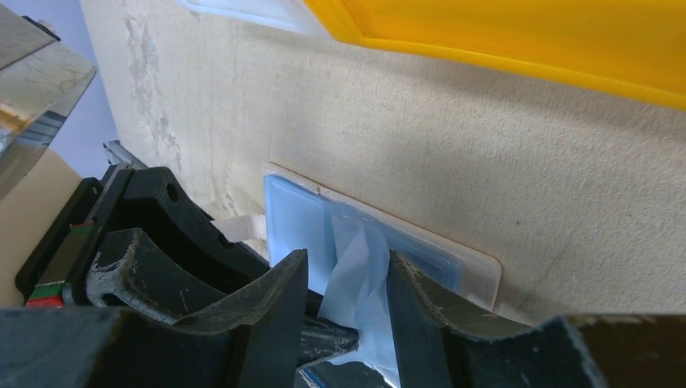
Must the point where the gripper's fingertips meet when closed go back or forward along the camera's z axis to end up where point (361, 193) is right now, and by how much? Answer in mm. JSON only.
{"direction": "forward", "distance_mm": 26}

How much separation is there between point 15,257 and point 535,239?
154mm

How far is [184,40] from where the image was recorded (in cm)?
26.4

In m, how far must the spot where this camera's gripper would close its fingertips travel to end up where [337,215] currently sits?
0.04

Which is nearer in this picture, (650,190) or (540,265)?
(650,190)

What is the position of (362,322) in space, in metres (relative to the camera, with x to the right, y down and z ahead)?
(0.006, 0.062, 0.176)

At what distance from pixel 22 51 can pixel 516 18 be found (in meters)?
0.10

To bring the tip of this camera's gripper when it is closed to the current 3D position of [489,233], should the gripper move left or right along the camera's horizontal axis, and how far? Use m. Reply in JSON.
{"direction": "right", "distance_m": 0.054}

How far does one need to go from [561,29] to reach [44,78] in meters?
0.10

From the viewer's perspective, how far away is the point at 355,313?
0.17 metres

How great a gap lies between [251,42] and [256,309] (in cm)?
17.1

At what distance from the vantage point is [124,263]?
96 millimetres

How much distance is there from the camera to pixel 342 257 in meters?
0.18

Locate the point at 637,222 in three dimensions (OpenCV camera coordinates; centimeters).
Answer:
(8.0, 0.7, 9.7)

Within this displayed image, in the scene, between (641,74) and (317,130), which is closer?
(641,74)

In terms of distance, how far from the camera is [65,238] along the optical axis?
10.5 cm

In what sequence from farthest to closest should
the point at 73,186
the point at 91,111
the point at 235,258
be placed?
the point at 91,111, the point at 235,258, the point at 73,186

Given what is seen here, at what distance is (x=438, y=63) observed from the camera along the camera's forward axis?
124 mm

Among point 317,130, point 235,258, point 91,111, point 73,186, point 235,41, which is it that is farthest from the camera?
point 91,111

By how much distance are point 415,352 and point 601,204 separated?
0.07m

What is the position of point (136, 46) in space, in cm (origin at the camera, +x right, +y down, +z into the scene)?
(-21.0, -15.0, 34.2)

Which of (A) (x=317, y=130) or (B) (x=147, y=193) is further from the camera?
(A) (x=317, y=130)

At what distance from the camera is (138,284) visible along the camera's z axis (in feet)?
0.32

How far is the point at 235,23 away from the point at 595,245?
8.31 inches

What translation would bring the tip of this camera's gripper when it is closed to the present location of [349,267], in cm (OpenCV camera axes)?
(0.2, 0.9, 3.1)

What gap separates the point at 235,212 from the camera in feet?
0.97

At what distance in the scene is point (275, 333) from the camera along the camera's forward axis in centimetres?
8.1
